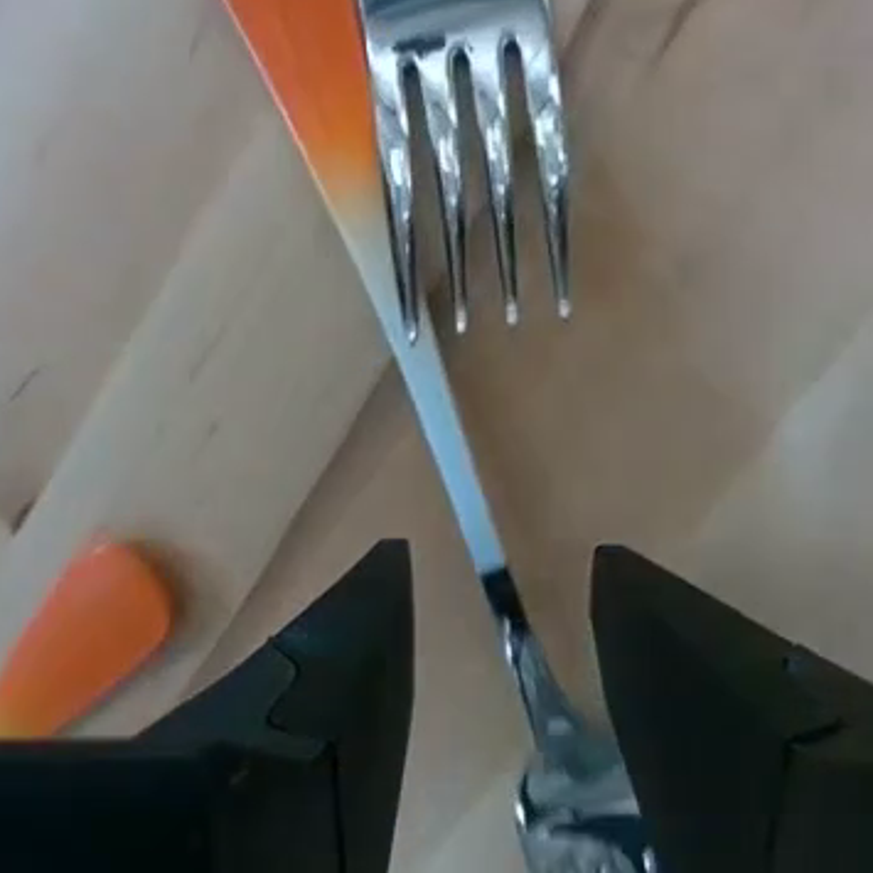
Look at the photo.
To center on the orange handle near 306,75, the arm must translate left.
The approach-axis offset between the TCP and the orange handle near 306,75 is 28 millimetres.
The up/down move of the end effector in its own frame that lines it up with the orange handle near 306,75 is 65 millimetres up.
